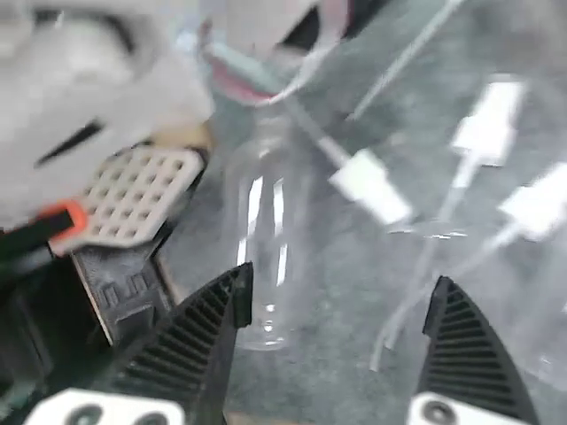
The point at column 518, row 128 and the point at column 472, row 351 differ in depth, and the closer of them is the point at column 472, row 351.
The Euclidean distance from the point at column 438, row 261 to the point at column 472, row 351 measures 12.2 cm.
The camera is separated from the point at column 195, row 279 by 21.3 cm.
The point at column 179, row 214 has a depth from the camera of 21.5 cm.
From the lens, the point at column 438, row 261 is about 21.0 cm away.
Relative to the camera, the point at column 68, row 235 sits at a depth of 20.0 cm.
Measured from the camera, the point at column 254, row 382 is 21.1 cm away.
